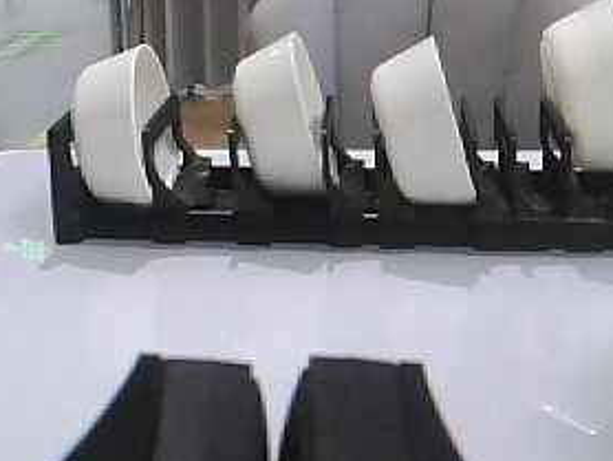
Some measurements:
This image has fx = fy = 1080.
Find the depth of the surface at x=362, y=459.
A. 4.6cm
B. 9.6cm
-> B.
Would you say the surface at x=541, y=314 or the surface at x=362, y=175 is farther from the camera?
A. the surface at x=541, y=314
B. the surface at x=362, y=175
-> B.
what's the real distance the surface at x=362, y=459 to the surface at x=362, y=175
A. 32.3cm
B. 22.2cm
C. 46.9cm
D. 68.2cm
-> D.
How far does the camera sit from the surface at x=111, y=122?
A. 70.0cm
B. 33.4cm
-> A.
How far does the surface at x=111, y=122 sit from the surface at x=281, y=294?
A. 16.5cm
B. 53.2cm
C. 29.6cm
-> A.
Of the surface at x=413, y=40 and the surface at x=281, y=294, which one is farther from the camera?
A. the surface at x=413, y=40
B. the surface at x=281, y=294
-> A.
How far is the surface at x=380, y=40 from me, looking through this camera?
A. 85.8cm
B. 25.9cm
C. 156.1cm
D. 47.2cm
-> C.
